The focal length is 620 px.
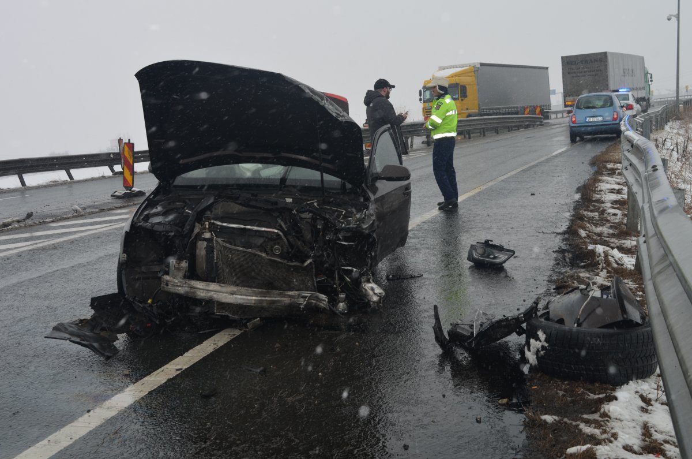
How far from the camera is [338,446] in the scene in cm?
296

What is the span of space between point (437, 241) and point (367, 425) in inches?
177

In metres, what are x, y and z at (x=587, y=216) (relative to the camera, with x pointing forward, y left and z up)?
(8.24, -3.19, 0.18)

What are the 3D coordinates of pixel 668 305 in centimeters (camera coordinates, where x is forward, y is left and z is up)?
(213, -110, -26)

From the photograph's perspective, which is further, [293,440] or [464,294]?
[464,294]

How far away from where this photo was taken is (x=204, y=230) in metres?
4.32

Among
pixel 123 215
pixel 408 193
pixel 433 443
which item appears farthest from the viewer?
pixel 123 215

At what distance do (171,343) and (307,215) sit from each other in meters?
1.33

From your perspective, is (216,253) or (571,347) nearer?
(571,347)

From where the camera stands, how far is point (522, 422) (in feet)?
10.2

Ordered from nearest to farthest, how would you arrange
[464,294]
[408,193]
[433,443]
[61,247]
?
[433,443] < [464,294] < [408,193] < [61,247]

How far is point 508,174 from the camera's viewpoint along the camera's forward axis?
45.2 ft

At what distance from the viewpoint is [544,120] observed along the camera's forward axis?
4675 centimetres

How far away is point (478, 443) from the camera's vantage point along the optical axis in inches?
115

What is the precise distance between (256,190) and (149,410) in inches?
92.6

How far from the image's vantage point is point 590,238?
6.95 m

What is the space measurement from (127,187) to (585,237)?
11157 millimetres

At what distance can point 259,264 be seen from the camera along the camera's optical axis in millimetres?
4266

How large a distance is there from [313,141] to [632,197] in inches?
155

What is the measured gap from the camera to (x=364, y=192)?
5.27 meters

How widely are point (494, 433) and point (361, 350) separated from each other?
4.26 feet

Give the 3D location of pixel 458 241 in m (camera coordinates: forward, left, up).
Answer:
(7.37, -1.33, -0.14)
